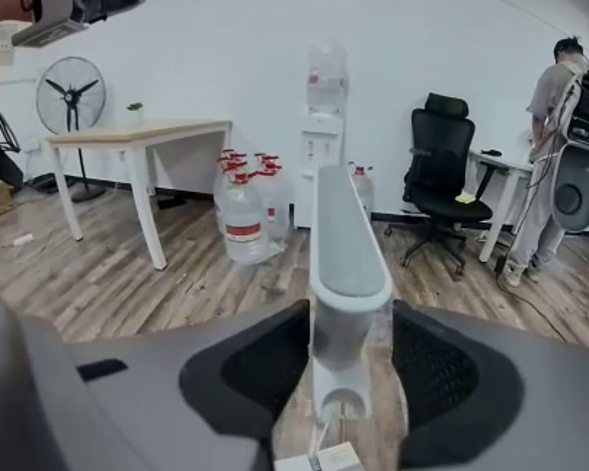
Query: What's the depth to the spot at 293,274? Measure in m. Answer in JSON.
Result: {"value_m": 1.2}
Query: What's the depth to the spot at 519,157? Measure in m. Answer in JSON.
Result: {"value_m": 1.2}
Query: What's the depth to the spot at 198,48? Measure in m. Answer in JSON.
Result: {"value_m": 1.4}
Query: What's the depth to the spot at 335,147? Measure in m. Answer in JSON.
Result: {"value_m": 1.3}
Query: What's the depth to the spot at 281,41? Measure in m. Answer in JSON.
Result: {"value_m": 1.3}
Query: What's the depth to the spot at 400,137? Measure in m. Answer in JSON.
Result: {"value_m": 1.4}
